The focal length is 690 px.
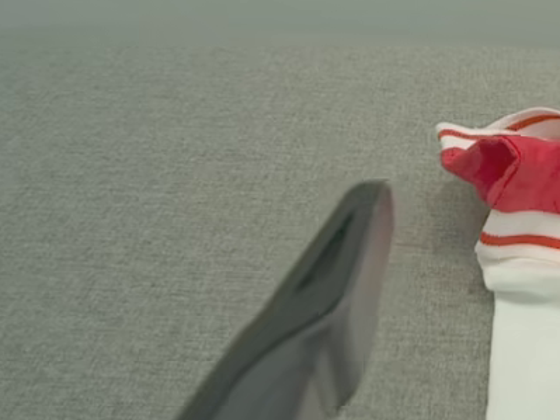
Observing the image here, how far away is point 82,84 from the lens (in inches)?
14.93

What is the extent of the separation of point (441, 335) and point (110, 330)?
0.103 m

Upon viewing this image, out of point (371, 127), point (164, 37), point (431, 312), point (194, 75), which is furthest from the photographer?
point (164, 37)

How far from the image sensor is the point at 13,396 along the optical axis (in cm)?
22.8

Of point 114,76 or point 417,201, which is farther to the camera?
point 114,76

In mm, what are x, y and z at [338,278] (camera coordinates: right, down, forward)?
(7, 9, 88)

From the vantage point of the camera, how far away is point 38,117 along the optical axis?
0.356 meters

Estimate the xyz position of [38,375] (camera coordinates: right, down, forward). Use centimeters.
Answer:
(-6.8, 4.8, 23.3)

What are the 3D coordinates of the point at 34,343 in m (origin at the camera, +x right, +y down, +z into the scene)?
(-0.072, 0.040, 0.242)

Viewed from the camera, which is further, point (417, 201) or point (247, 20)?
point (247, 20)

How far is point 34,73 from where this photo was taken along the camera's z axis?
1.303 ft

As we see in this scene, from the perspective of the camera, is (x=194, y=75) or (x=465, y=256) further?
(x=194, y=75)

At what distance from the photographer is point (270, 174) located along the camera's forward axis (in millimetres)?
294

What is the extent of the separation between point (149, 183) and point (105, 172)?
0.022 metres

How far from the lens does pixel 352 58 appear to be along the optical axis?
0.384 metres

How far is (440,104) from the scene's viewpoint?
0.327 metres

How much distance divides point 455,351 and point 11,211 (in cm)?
17.9

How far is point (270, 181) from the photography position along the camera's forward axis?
29.1 centimetres

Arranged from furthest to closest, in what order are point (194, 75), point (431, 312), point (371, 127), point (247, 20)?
1. point (247, 20)
2. point (194, 75)
3. point (371, 127)
4. point (431, 312)

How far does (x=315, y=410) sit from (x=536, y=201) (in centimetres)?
15.5

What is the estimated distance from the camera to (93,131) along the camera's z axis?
338 millimetres

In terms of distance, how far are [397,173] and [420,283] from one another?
0.065m
